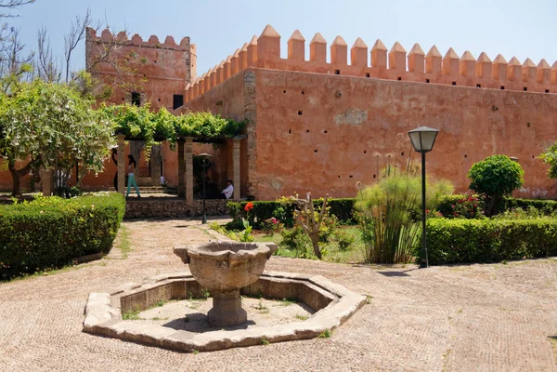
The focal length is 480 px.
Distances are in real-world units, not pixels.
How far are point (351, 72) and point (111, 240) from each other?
10.6 meters

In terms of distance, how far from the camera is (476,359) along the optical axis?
12.0 feet

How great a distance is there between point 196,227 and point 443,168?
10023 millimetres

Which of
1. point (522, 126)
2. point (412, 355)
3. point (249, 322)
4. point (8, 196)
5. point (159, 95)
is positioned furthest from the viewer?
point (159, 95)

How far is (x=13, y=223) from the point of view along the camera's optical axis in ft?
21.3

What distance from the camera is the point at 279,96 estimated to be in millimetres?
15680

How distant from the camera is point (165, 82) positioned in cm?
2564

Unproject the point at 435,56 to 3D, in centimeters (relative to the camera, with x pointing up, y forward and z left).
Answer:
(471, 1741, -572)

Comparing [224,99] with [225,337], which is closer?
[225,337]

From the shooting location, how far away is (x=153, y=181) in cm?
2492

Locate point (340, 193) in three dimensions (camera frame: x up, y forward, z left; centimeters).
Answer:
(-27, 1644, -212)

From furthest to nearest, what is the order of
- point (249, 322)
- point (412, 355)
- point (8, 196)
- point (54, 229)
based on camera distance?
point (8, 196) > point (54, 229) > point (249, 322) > point (412, 355)

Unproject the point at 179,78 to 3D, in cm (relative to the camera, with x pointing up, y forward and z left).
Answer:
(580, 2589, 535)

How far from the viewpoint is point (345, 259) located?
880cm

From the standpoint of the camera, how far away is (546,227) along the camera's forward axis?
8.61m

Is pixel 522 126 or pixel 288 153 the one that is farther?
pixel 522 126

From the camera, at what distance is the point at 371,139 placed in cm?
1689

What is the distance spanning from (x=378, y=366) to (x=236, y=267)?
189 cm

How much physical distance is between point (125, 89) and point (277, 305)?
21222 mm

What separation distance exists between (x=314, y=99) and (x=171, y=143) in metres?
4.96

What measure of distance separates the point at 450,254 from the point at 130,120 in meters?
10.7

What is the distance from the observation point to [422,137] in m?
7.82

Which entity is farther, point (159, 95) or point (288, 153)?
point (159, 95)
